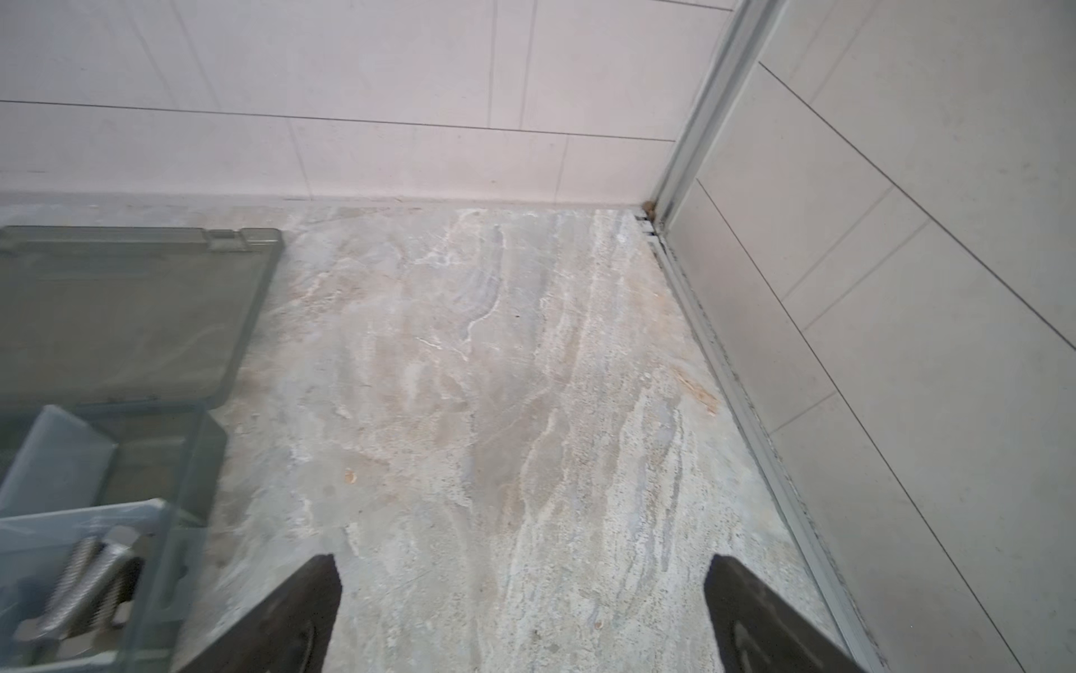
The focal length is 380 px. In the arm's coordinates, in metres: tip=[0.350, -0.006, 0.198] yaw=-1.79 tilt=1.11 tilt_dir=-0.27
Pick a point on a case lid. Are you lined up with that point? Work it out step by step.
Case lid: pixel (129, 307)
Where the gripper would land if lowered vertically: (483, 629)
Offset right in the image ~ -0.322 m
Offset up in the image ~ 0.220 m
Image right, in the arm's axes = (cos(yaw), sin(yaw)) = (cos(-1.79), sin(-1.79)) = (-0.217, -0.976)
Image up, in the arm's axes = (-sin(yaw), cos(yaw)) = (0.976, -0.217)
Move = offset right * image right + offset up * image up = -0.322 * (-0.217, -0.976) + 0.220 * (0.976, -0.217) = (0.285, 0.267) m
New position = tip + move = (0.350, -0.006) + (0.285, 0.267) = (0.635, 0.261) m
Distance to move = sqrt(0.285**2 + 0.267**2) = 0.391 m
Lined up (within 0.02 m)? 0.391 >= 0.02, so no
